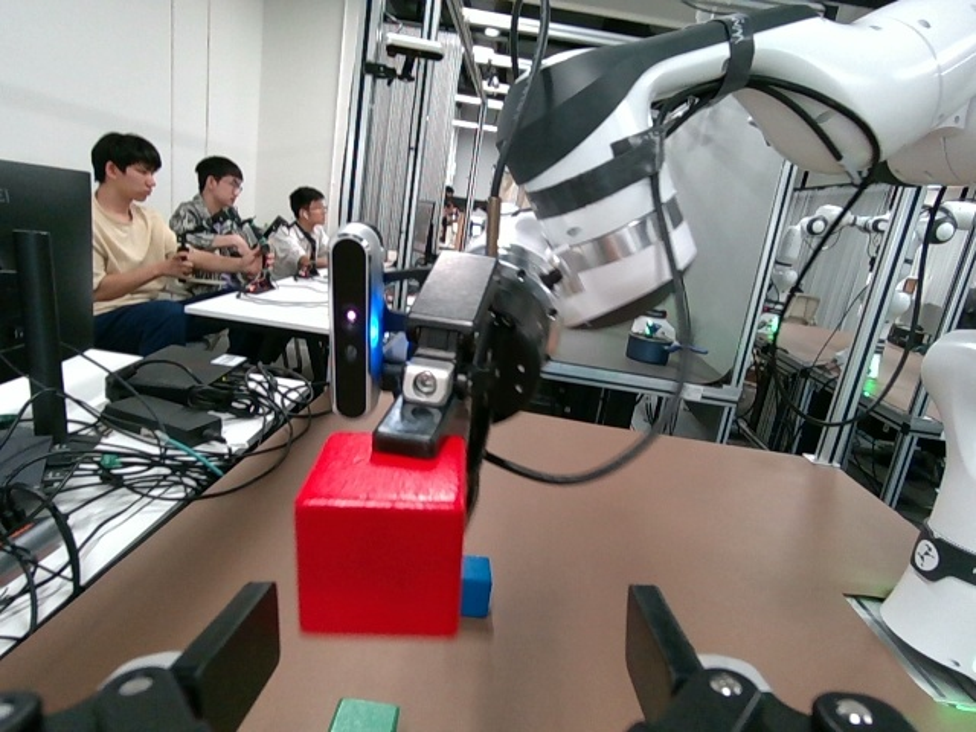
In the photo, the red block is found to the left of the gripper.
The axial distance from the jaws to the red block is 3.4 inches.
